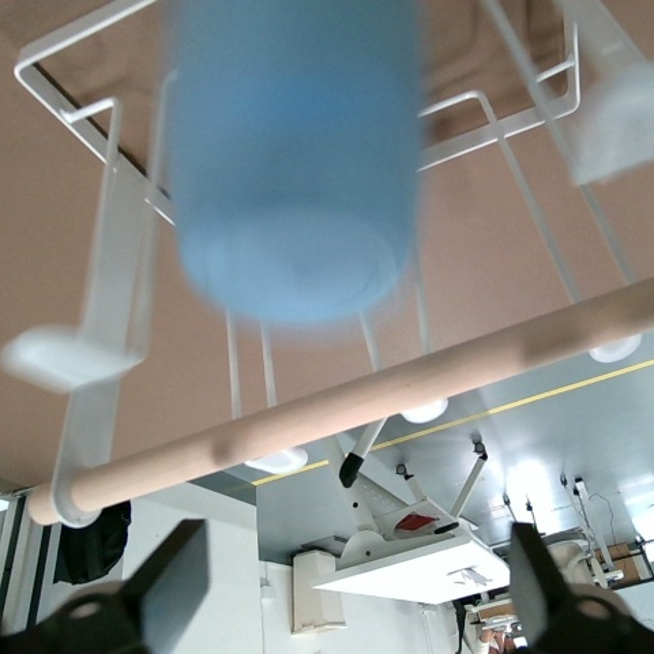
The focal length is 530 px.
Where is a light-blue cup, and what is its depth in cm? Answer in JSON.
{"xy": [294, 130], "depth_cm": 12.7}
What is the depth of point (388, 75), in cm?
14.2
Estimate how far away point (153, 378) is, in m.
0.43
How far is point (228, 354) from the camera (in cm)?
42.2
